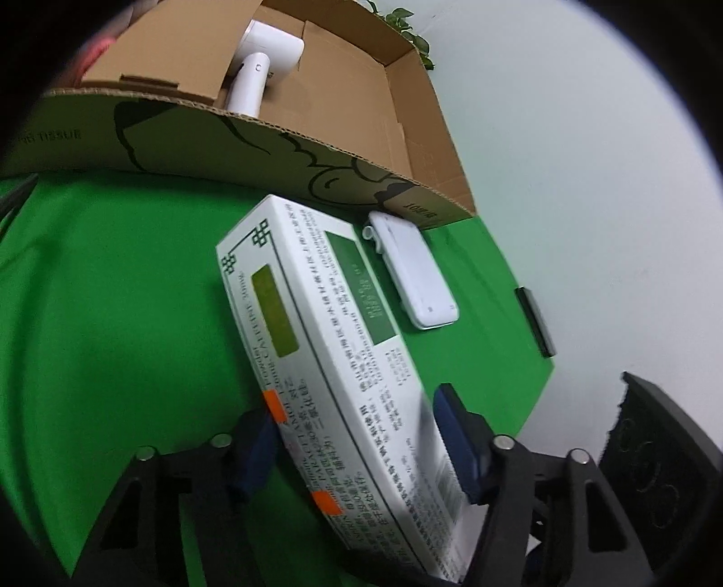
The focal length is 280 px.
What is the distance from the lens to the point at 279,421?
101mm

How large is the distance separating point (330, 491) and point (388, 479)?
2.7 cm

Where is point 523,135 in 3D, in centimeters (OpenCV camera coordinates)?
(44.1, -48.4, 55.7)

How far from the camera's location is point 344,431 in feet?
0.294

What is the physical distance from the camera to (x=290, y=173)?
0.513ft

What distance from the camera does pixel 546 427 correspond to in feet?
1.842

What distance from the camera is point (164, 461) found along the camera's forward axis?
62mm

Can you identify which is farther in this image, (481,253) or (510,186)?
(510,186)

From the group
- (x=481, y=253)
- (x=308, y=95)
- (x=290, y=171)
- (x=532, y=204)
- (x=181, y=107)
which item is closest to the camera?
(x=181, y=107)

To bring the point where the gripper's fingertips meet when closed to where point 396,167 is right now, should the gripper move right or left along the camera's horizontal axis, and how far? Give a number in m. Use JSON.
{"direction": "right", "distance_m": 0.039}

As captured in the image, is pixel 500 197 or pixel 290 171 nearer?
pixel 290 171

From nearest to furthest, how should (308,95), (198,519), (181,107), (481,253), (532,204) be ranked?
1. (198,519)
2. (181,107)
3. (308,95)
4. (481,253)
5. (532,204)

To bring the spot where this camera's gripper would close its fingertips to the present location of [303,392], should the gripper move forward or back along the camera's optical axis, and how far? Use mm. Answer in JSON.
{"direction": "back", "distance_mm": 36}

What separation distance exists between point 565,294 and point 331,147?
64.2 cm

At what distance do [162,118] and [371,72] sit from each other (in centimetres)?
36.0

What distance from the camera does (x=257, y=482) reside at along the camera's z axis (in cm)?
7.3

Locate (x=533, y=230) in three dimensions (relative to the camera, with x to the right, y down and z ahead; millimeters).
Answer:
(428, -203, 584)

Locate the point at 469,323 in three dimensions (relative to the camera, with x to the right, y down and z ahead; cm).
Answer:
(12.1, 1.5, 30.1)

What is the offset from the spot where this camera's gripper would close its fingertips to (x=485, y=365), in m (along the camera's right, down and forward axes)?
(0.138, 0.026, 0.159)

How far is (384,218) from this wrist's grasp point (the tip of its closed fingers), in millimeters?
145

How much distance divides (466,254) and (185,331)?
38.0cm

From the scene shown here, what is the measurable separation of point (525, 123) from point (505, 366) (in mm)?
686

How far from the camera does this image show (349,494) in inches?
3.60

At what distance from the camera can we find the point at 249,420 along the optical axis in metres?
0.090

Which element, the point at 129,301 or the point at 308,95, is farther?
the point at 308,95

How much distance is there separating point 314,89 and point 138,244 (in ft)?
0.751

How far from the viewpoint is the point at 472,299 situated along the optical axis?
336mm
